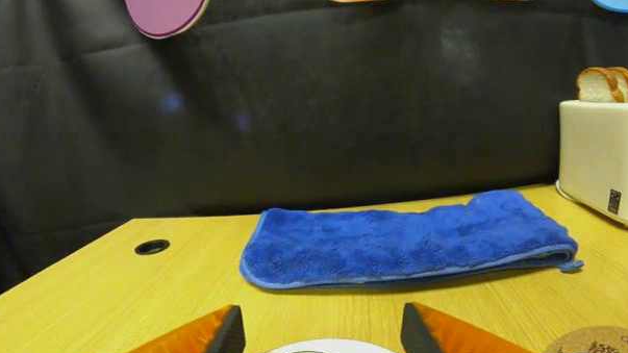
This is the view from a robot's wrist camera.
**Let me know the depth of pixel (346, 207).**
Looks like 50 centimeters.

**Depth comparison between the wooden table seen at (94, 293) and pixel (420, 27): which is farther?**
Probably pixel (420, 27).

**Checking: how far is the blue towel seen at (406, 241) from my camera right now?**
28 centimeters, roughly.

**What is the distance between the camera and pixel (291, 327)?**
Roughly 23 centimeters from the viewpoint.

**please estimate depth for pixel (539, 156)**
43 centimeters from the camera.

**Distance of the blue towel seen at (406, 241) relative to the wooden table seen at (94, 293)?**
approx 33 centimeters

